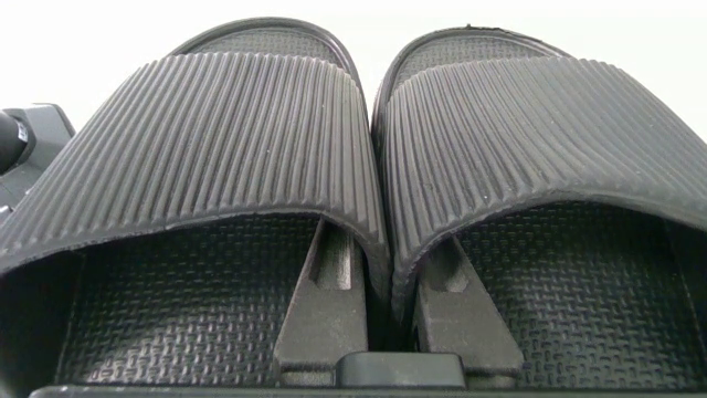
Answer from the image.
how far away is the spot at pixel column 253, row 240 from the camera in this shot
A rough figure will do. 102 millimeters
